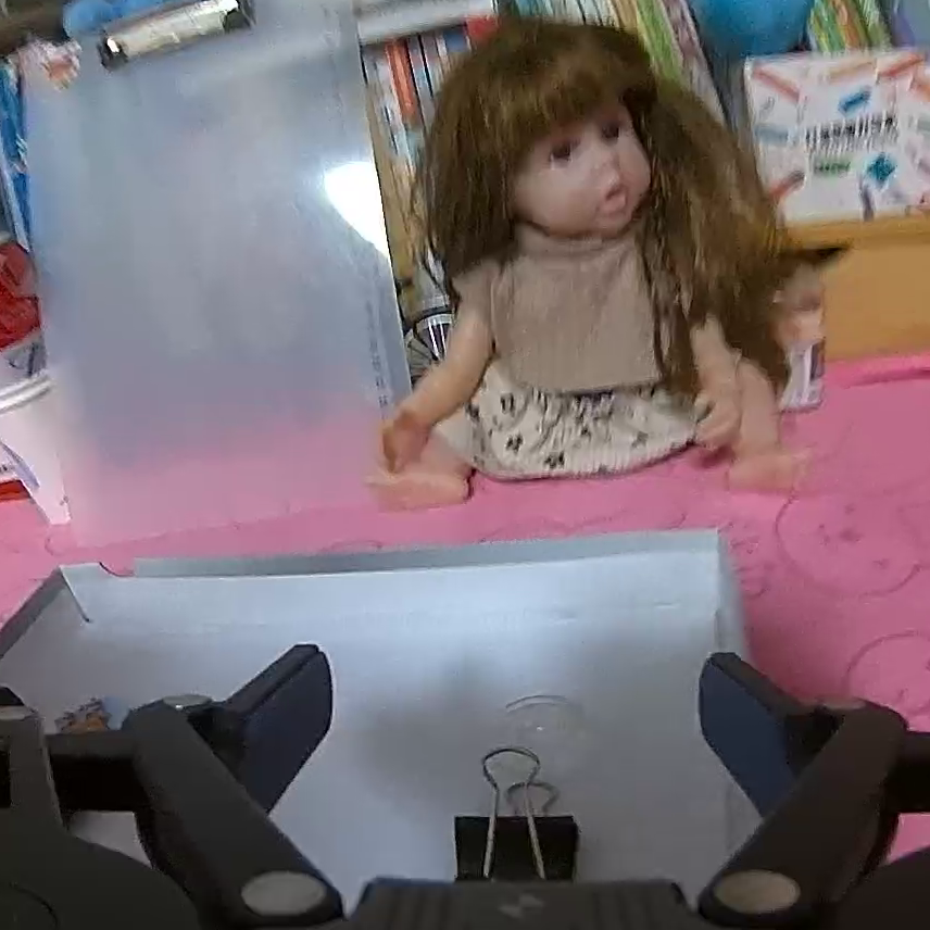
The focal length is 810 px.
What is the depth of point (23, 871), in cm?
5.1
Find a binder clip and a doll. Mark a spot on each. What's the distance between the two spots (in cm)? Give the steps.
Binder clip: at (523, 840), depth ≈ 20.6 cm
Doll: at (601, 227), depth ≈ 36.5 cm
Gap across the image ≈ 21.7 cm
Depth gap = 36.5 - 20.6 = 15.9 cm
Total distance = √(gap across the image² + depth gap²) = √(21.7² + 15.9²) = 26.9 cm
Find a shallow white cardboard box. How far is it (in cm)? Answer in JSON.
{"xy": [432, 639], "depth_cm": 30.5}
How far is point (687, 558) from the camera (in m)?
0.293
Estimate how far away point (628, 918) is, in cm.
5.3
